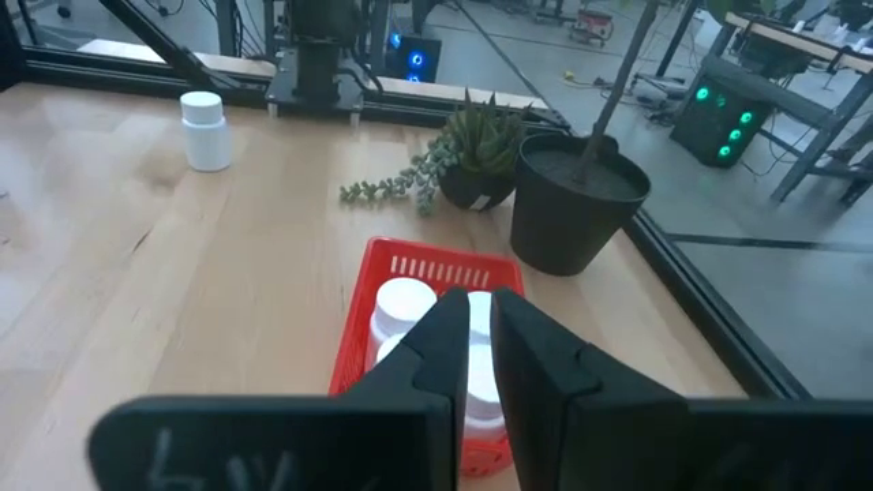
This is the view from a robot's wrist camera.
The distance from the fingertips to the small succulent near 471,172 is 33.9 centimeters.
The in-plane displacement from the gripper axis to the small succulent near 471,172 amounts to 2.4 centimeters right and 3.1 centimeters down.
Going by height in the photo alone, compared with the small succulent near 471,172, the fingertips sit lower.
